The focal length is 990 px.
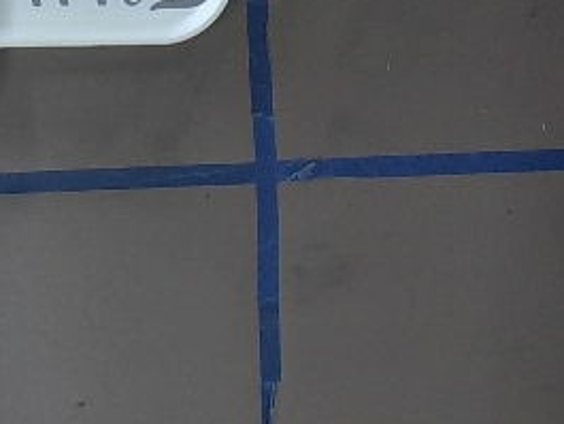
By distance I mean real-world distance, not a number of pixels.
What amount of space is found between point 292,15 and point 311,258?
0.111m

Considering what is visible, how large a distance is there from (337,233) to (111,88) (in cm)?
12.4

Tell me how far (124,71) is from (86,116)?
0.027m

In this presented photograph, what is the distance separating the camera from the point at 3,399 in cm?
46.8

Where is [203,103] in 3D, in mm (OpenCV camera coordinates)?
(-36, -50, 457)

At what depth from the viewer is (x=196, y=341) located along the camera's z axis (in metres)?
0.470

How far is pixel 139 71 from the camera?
454mm

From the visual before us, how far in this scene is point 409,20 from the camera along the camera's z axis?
1.496ft

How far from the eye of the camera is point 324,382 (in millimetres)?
474

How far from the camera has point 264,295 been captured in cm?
46.8

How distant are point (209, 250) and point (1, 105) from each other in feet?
0.383

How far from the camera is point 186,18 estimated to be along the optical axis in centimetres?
44.8

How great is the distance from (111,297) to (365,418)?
0.444ft

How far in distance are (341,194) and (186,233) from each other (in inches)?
2.94

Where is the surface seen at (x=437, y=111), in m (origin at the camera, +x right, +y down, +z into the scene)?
(0.071, -0.045, 0.461)

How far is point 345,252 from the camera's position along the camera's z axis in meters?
0.467

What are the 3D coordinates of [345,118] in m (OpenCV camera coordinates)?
(0.029, -0.043, 0.460)

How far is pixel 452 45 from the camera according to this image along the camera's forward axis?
0.458 metres
